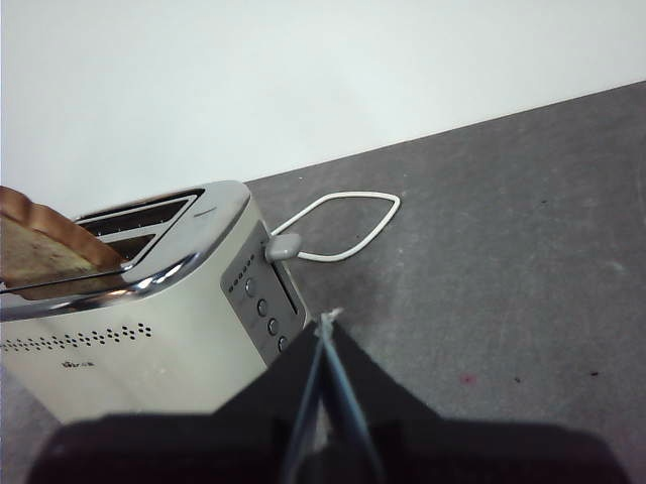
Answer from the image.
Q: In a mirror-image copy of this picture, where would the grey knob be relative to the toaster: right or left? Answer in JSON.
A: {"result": "left"}
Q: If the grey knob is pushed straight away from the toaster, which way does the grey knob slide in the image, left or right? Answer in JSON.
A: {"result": "right"}
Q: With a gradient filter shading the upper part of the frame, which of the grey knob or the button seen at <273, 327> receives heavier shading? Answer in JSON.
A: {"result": "the grey knob"}
